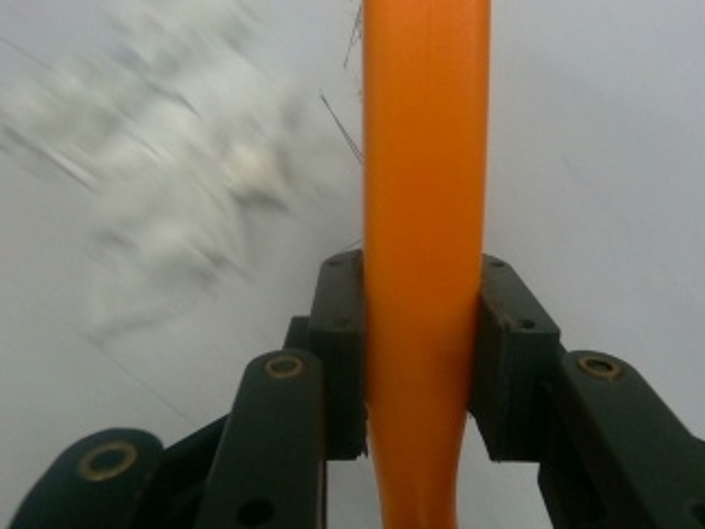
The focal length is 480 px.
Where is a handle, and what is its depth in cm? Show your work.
Position in the image: (424, 221)
Endpoints: (362, 264), (481, 264)
Apparent size = 481 - 362 = 119 px
True size ≈ 2.2 cm
Distance = focal length · true size / apparent size = 480 · 2.2 / 119 = 8.9 cm
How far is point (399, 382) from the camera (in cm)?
9.0
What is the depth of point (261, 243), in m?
0.21
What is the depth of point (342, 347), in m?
0.08
